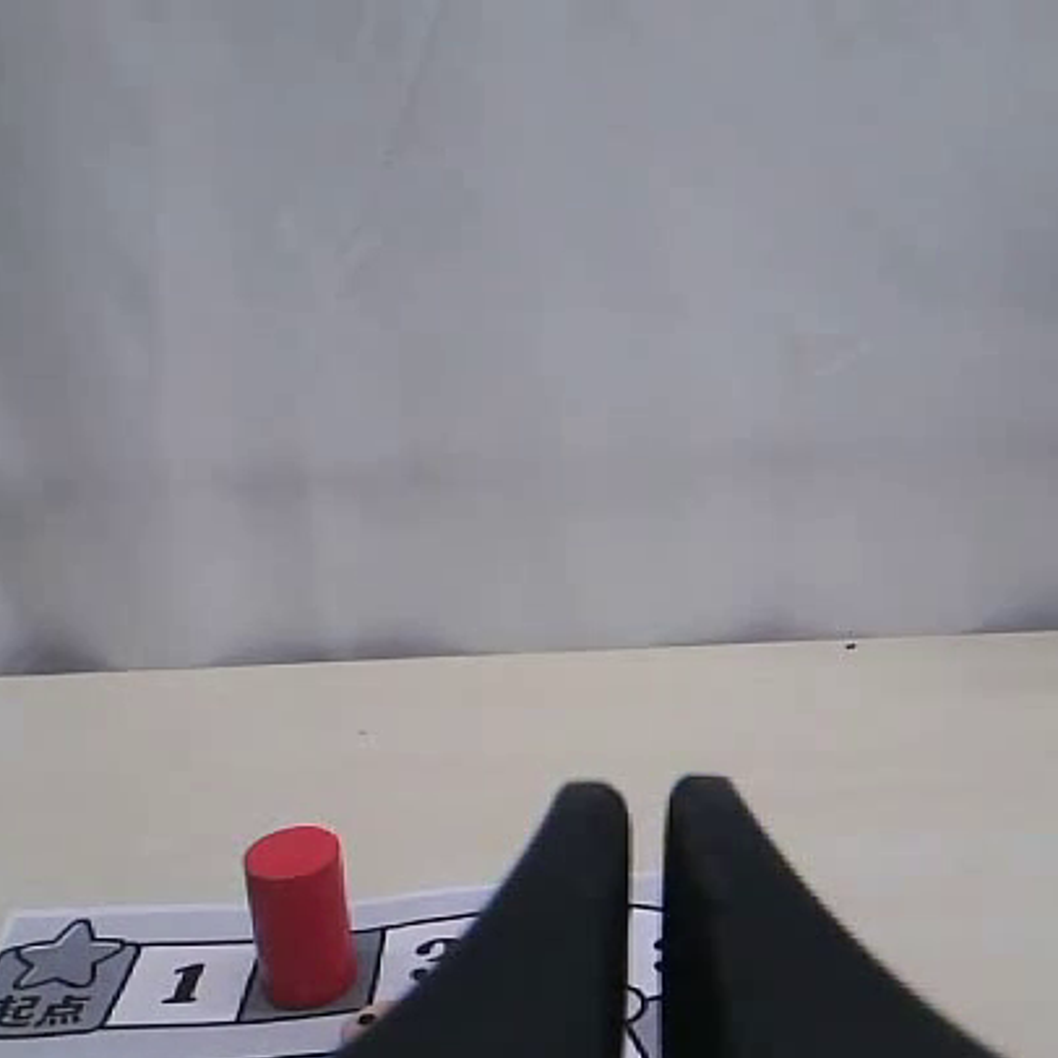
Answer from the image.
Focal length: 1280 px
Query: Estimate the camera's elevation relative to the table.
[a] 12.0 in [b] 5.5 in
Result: [a]
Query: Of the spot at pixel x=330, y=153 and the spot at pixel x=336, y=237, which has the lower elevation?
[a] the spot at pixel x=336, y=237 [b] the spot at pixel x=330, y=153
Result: [a]
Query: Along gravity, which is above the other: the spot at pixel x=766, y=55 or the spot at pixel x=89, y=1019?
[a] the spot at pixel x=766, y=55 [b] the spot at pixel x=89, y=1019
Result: [a]
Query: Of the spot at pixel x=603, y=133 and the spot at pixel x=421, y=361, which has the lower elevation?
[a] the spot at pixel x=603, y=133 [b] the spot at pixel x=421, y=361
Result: [b]
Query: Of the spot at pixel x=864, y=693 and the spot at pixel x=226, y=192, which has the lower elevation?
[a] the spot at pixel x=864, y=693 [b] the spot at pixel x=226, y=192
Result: [a]
